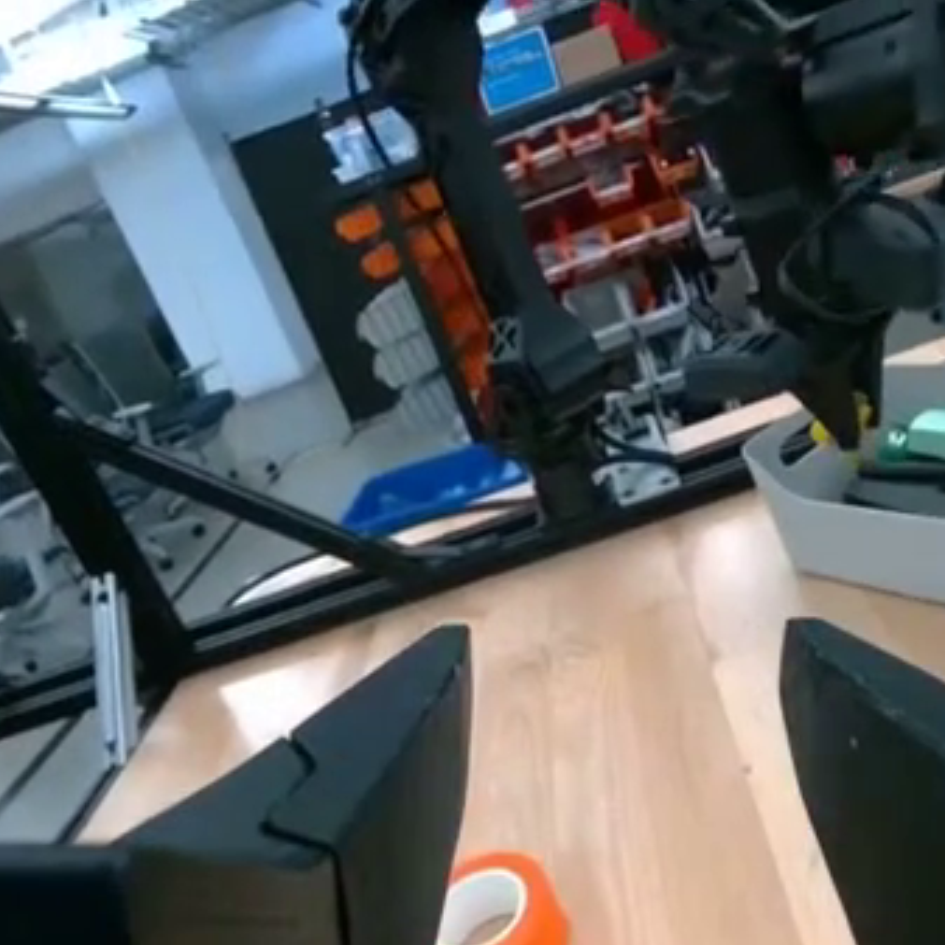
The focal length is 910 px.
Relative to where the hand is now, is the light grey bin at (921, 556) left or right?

right

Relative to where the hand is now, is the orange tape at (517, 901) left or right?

left

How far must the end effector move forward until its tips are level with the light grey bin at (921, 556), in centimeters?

32

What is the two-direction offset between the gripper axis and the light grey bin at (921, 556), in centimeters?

right by 19 and down by 13

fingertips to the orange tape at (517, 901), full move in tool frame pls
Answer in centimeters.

left by 2, down by 23 and forward by 19

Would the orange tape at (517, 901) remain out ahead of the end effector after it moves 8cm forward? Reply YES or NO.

YES

